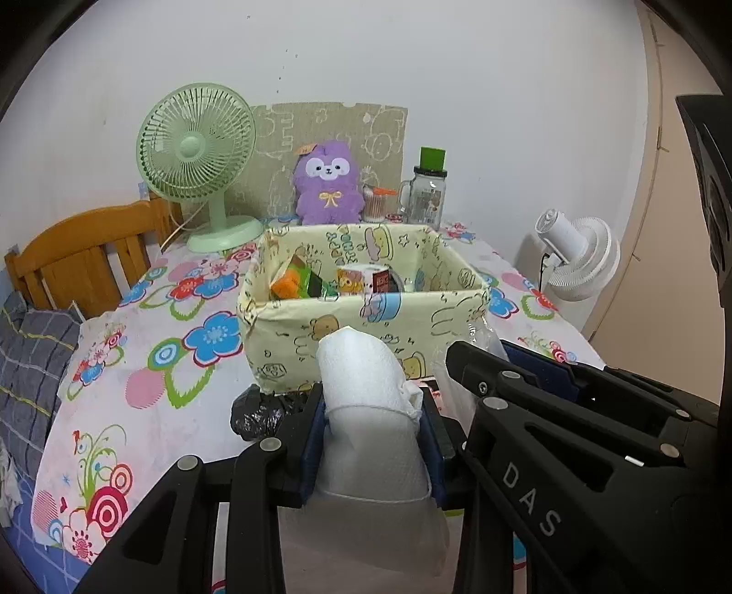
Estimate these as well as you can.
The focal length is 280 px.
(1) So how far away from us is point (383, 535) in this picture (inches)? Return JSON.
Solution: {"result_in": 3}
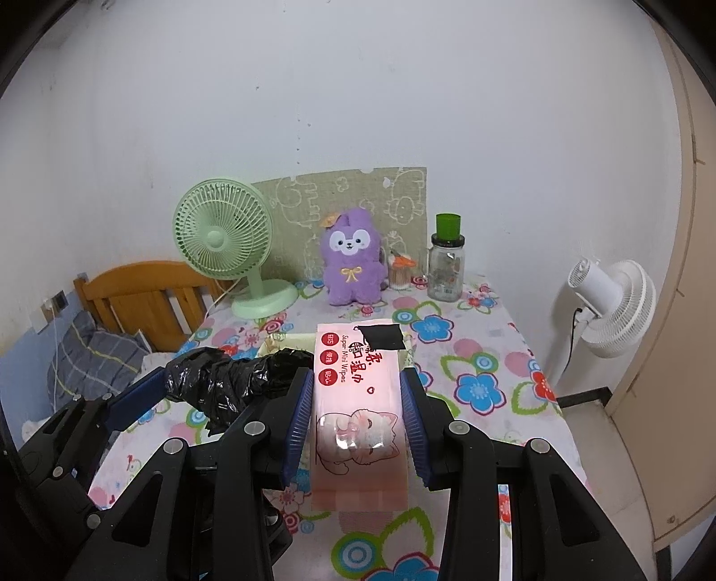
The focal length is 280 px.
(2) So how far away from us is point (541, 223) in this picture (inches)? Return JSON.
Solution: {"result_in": 24}
